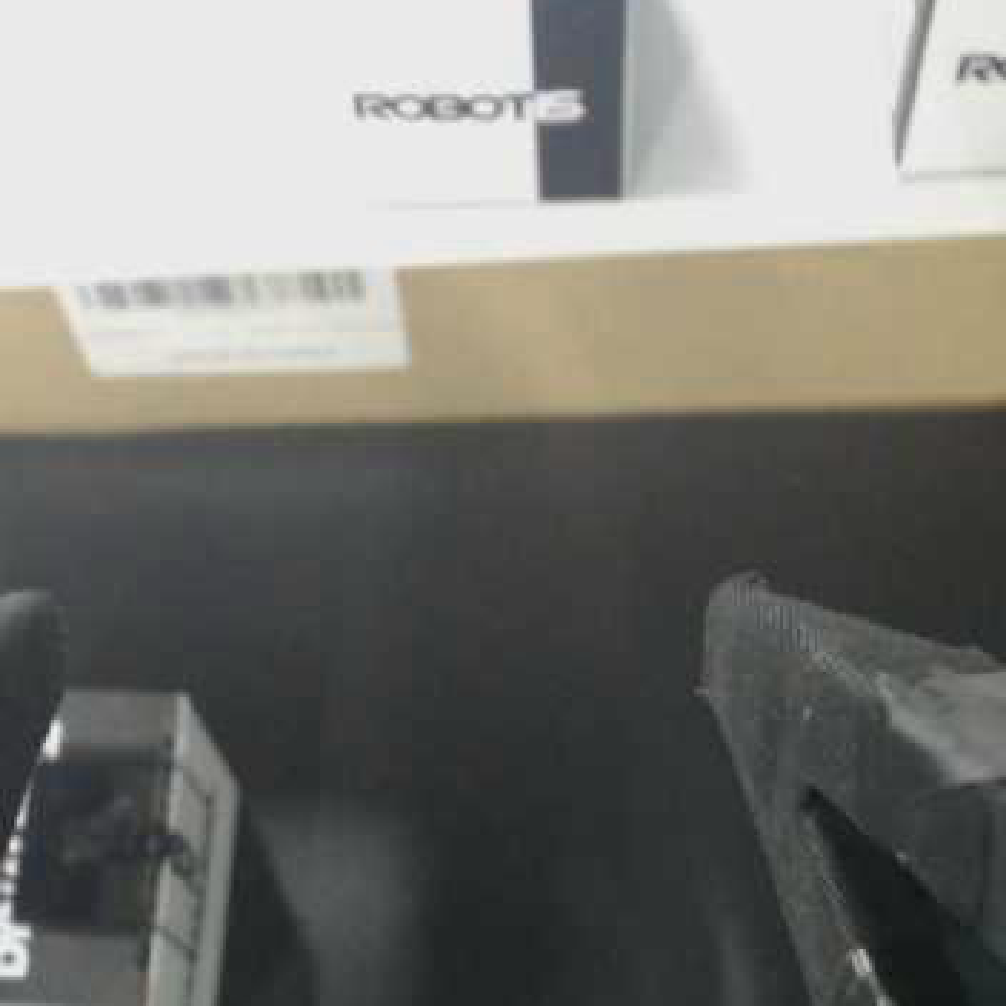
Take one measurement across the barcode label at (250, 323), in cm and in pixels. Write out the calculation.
Physical size: about 6.8 cm
Opposite edges: (74, 331), (402, 318)
Apparent size = sqrt((402 - 74)^2 + (331 - 318)^2) = 328 px
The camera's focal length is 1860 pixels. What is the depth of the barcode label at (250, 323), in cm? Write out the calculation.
Depth = focal length * physical size / apparent size = 1860 * 6.8 / 328 = 38.6 cm
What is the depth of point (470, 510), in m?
0.405
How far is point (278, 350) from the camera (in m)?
0.392
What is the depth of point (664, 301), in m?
0.372
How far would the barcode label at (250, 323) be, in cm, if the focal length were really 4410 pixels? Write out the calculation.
Depth = focal length * physical size / apparent size = 4410 * 6.8 / 328 = 91.4 cm
